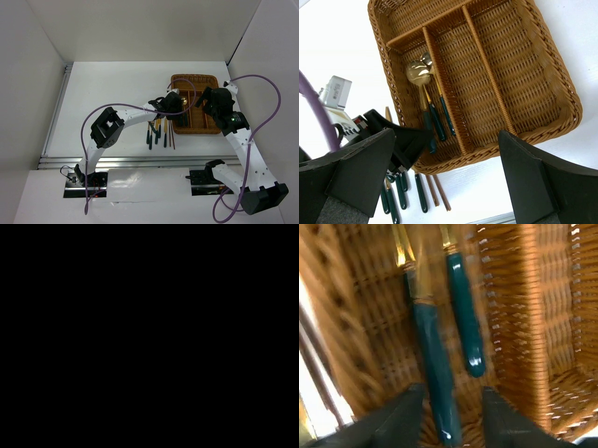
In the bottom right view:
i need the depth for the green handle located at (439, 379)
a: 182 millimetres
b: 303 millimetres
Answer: a
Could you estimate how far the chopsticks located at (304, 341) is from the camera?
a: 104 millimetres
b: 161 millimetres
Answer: b
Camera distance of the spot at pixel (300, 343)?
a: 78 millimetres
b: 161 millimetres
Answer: b
